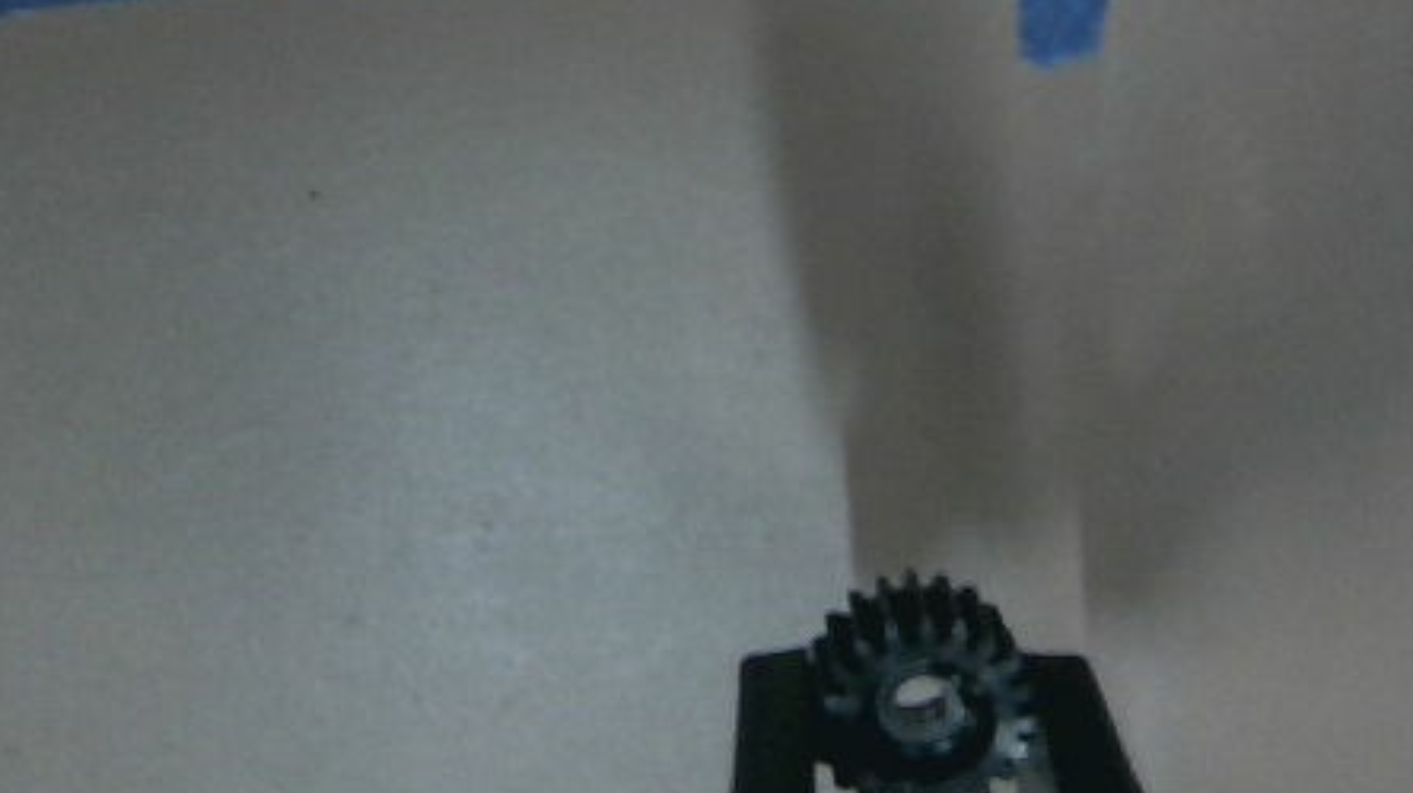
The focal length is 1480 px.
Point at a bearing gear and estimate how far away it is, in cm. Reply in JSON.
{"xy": [914, 670], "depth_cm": 14.8}
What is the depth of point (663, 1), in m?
0.17
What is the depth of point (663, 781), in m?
0.19
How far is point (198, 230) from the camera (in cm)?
17.7
